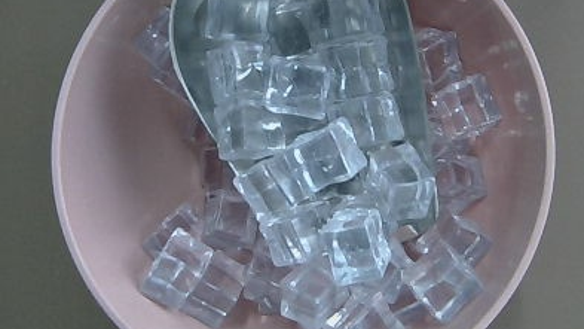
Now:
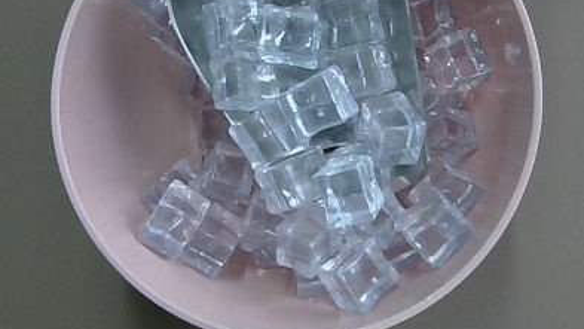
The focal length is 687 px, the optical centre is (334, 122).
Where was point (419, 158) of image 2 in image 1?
[428, 212]
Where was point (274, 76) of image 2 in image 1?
[279, 124]
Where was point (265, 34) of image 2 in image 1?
[271, 86]
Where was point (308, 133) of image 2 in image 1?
[314, 187]
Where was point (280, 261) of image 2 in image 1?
[283, 313]
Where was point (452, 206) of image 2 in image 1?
[460, 259]
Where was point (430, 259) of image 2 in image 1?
[437, 314]
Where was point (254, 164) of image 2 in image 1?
[259, 215]
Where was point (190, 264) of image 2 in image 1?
[192, 313]
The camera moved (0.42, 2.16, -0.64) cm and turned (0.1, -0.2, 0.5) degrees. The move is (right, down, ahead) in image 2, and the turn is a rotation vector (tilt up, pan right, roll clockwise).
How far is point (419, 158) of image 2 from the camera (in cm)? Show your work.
In image 1: (428, 212)
Lens distortion: small
Corrected for the turn = (428, 212) rotated by (-0.1, 0.2, -0.5) degrees = (431, 212)
Parallax in y = 212 − 158 = 54 px
Pixels from centre = 212 − 122 = 90 px
Depth = (focal length × move down − pixels from centre × move ahead) ÷ parallax = (687 × 2.16 − 90 × (-0.64)) ÷ 54 = (1483.92 − (-57.6)) ÷ 54 = 1541.52 ÷ 54 = 28.5 cm
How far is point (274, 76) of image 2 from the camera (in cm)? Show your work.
In image 1: (279, 124)
Lens distortion: small
Corrected for the turn = (279, 124) rotated by (-0.1, 0.2, -0.5) degrees = (281, 126)
Parallax in y = 126 − 76 = 50 px
Pixels from centre = 126 − 122 = 4 px
Depth = (focal length × move down − pixels from centre × move ahead) ÷ parallax = (687 × 2.16 − 4 × (-0.64)) ÷ 50 = (1483.92 − (-2.56)) ÷ 50 = 1486.48 ÷ 50 = 29.7 cm
